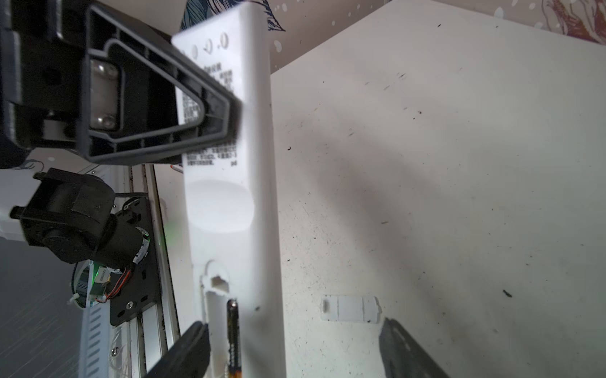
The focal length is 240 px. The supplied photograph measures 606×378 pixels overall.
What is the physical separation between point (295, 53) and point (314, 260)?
53.7 cm

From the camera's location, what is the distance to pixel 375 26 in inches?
22.17

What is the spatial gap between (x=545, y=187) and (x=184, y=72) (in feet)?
1.23

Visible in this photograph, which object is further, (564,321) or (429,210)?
(429,210)

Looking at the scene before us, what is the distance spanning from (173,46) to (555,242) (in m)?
0.36

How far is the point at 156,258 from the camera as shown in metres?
0.36

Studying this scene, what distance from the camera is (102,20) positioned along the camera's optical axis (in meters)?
0.10

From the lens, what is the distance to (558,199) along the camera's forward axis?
0.27 meters

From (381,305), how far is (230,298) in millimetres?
202

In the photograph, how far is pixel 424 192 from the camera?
0.32 m

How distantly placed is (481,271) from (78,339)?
0.51 m

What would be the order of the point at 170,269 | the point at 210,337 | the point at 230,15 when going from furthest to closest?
the point at 170,269 → the point at 210,337 → the point at 230,15

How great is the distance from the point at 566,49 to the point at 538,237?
319 mm

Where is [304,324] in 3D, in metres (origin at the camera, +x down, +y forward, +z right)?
(0.140, 0.268, 0.001)

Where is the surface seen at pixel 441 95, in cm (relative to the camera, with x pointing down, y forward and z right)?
(-14.1, 40.0, 22.0)

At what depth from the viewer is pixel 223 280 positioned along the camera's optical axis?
0.11 metres

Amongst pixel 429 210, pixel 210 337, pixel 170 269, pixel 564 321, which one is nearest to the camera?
pixel 210 337

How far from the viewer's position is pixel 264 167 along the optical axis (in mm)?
99

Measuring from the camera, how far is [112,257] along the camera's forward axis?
326 mm

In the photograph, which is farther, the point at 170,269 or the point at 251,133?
the point at 170,269

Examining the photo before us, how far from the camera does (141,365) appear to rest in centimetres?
28.7

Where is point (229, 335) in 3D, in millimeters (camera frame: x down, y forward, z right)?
(62, 109, -34)

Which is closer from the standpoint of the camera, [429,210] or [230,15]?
[230,15]
